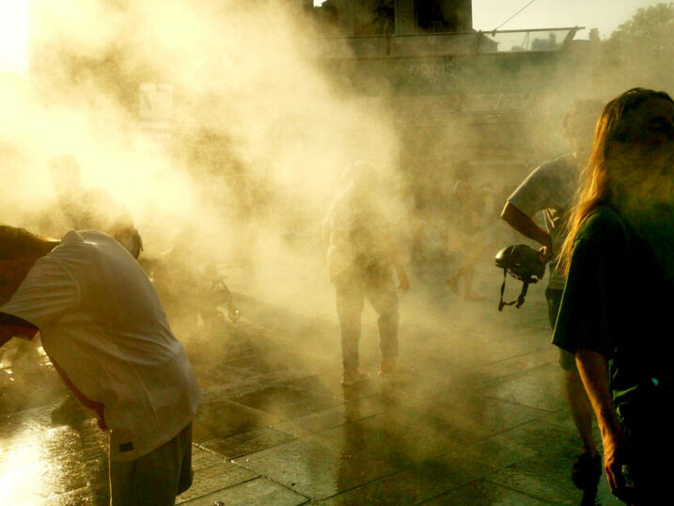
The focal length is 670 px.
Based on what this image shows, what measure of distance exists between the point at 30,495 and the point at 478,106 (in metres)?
18.0

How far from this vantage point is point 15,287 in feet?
6.64

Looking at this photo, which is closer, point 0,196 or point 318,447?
point 318,447

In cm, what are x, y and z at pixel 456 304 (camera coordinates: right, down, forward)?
(168, 72, 947)

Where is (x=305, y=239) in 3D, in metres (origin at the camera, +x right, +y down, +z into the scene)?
(-0.67, -0.28, 13.95)

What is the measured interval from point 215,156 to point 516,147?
44.7 ft

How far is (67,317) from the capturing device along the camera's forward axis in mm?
1935

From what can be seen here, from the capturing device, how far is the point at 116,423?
6.47 feet

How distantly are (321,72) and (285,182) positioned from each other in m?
4.23

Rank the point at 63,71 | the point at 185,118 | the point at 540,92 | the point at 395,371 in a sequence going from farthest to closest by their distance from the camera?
the point at 540,92 → the point at 185,118 → the point at 63,71 → the point at 395,371

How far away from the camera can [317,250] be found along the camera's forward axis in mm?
14166

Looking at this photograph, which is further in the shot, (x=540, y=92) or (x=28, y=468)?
(x=540, y=92)

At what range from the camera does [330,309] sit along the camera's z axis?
939cm

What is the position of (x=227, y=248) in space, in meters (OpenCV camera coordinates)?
(-1.88, -0.07, 11.53)

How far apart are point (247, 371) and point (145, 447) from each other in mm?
4118

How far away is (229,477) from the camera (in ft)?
12.0

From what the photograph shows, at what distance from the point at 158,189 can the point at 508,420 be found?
5448 millimetres

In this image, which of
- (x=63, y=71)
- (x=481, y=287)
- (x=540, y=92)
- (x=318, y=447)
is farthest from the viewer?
(x=540, y=92)

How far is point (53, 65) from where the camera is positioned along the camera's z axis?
260 inches

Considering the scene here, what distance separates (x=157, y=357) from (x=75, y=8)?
19.0ft

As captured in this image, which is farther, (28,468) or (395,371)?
(395,371)

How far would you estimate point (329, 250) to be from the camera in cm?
573

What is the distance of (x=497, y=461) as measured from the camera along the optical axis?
12.4 feet
